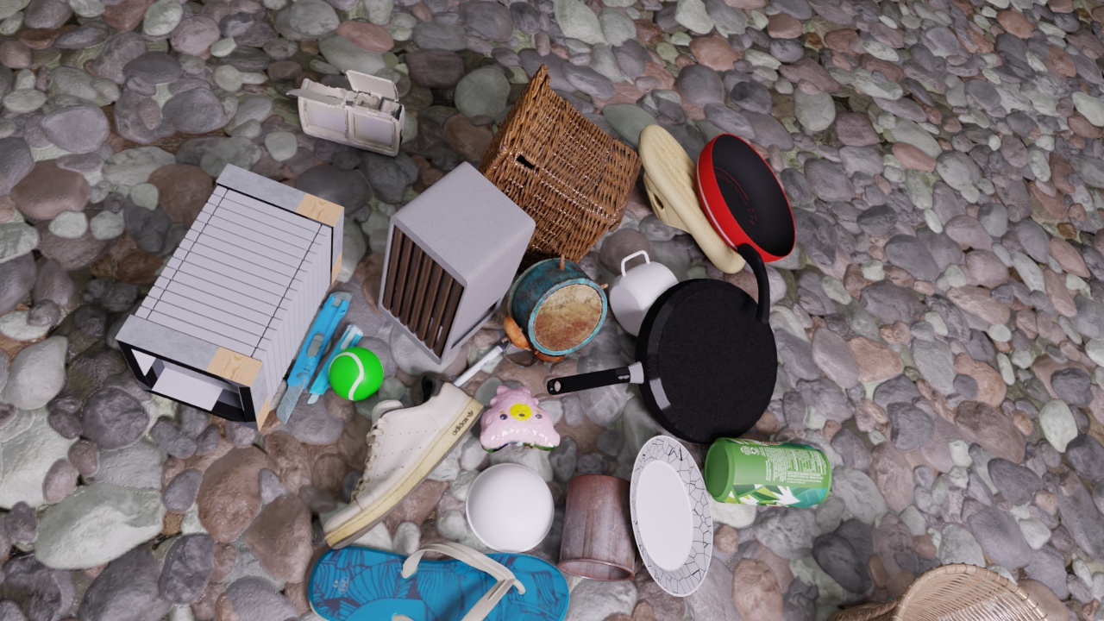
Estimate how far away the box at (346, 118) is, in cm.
107.3
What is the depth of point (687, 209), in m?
1.163
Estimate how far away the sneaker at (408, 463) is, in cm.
91.6
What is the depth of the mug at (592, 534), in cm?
94.8
